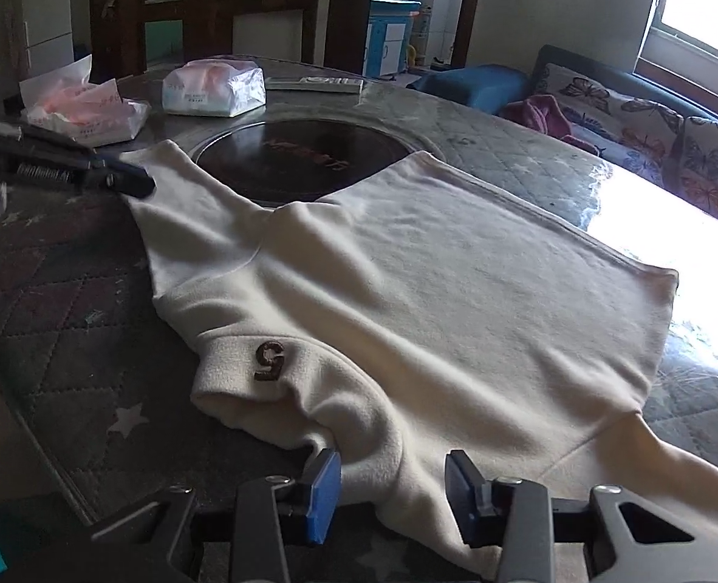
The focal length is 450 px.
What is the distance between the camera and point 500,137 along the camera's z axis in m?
0.578

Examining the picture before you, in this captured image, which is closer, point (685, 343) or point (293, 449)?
point (293, 449)

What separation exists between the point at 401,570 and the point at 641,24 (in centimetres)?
219.7

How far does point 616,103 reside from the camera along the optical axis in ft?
4.914

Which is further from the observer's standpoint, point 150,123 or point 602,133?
point 602,133

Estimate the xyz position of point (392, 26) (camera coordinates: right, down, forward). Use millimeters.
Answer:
(220, -2063, 3079)

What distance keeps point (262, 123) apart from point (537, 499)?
560 mm

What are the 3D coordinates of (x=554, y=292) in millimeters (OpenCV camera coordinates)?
(138, -2, 303)

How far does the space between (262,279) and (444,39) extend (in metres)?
4.642

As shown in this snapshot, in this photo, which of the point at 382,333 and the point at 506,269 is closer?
the point at 382,333

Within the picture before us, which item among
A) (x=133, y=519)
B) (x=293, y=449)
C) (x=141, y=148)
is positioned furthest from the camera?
(x=141, y=148)

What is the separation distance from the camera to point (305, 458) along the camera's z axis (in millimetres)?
198

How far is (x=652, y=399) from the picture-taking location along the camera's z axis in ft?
0.792

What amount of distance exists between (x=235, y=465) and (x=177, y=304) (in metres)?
0.105

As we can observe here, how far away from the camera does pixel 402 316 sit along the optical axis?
27.0 centimetres

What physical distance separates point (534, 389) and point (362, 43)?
2844 millimetres

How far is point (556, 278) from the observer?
317 mm

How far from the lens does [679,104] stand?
4.662ft

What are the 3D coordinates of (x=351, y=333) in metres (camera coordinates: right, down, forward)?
(-0.004, 0.023, 0.245)

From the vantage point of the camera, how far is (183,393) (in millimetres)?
225

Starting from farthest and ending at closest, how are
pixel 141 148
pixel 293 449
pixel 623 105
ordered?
pixel 623 105 → pixel 141 148 → pixel 293 449

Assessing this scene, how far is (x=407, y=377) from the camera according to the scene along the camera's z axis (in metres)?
0.226

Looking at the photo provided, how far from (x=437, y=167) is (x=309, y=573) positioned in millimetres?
387
